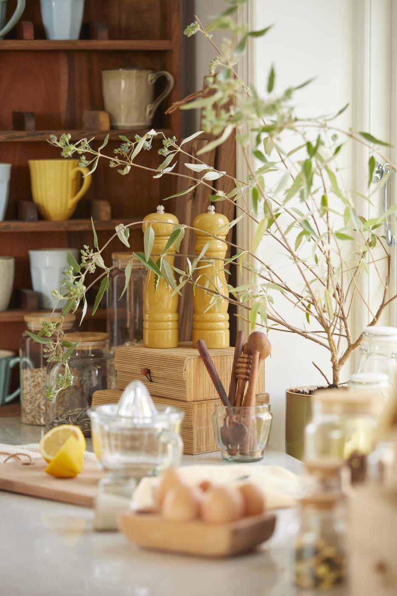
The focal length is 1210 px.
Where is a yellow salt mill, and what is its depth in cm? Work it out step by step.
Location: (217, 279)
Edges: (209, 205), (211, 348)
Span in pixels = sqrt((211 - 209)**2 + (348 - 205)**2) = 143 px
Actual span ~ 21.1 cm
Depth = focal length * actual span / span in pixels = 1210 * 21.1 / 143 = 178.5 cm
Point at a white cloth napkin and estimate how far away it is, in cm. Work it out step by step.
Location: (260, 475)
Edges: (139, 482), (301, 481)
Span in pixels = sqrt((301 - 139)**2 + (482 - 481)**2) = 162 px
Actual span ~ 19.1 cm
Depth = focal length * actual span / span in pixels = 1210 * 19.1 / 162 = 142.7 cm
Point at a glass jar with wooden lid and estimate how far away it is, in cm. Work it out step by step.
Location: (35, 365)
Edges: (27, 424), (44, 310)
Span in pixels = sqrt((44 - 27)**2 + (424 - 310)**2) = 115 px
Actual span ~ 19.6 cm
Depth = focal length * actual span / span in pixels = 1210 * 19.6 / 115 = 206.2 cm
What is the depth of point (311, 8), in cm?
188.1
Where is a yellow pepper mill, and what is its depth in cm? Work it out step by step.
Location: (163, 292)
Edges: (160, 347), (161, 205)
Span in pixels = sqrt((161 - 160)**2 + (347 - 205)**2) = 142 px
Actual span ~ 21.0 cm
Depth = focal length * actual span / span in pixels = 1210 * 21.0 / 142 = 178.9 cm
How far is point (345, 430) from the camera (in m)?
1.210
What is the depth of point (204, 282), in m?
1.795
